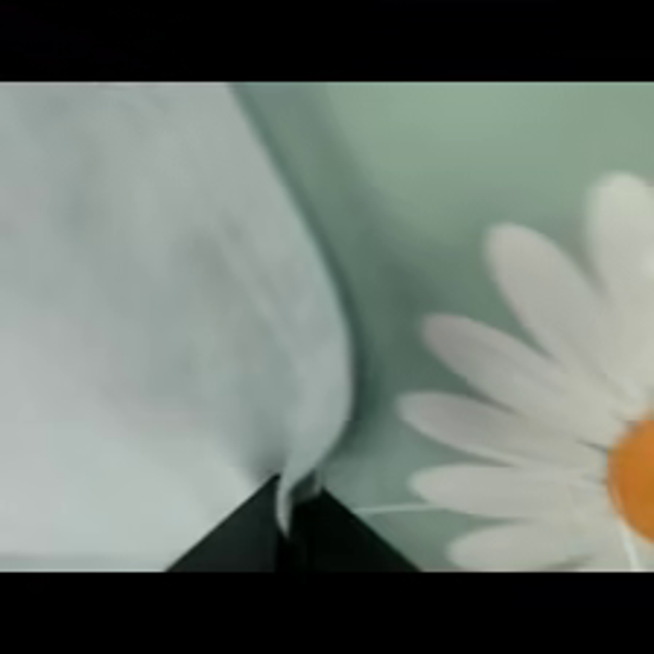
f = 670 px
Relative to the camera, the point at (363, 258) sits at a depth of 0.120 m.
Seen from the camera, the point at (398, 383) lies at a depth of 0.133 m.
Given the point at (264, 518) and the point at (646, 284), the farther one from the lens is the point at (264, 518).
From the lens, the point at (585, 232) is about 0.104 m away.
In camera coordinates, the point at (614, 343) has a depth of 0.112 m.
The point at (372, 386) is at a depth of 0.137 m.
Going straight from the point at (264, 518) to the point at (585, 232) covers 0.093 m.
